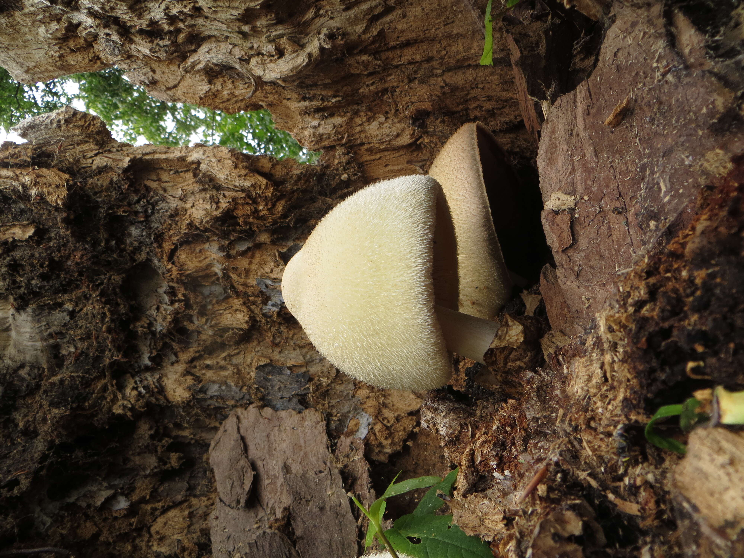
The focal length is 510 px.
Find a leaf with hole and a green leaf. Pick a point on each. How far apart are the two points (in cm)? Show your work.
Leaf with hole: at (432, 496), depth ≈ 16.0 cm
Green leaf: at (410, 485), depth ≈ 15.4 cm
Offset across the image ≈ 0.9 cm
Depth offset = 16.0 − 15.4 = 0.6 cm
Total distance = √(offset across the image² + depth offset²) = √(0.9² + 0.6²) = 1.1 cm
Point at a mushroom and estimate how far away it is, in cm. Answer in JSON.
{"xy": [385, 288], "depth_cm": 15.0}
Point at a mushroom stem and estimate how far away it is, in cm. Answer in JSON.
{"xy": [466, 333], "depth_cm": 17.3}
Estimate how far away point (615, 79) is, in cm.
12.7
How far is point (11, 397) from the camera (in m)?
0.23
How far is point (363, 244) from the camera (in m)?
0.16
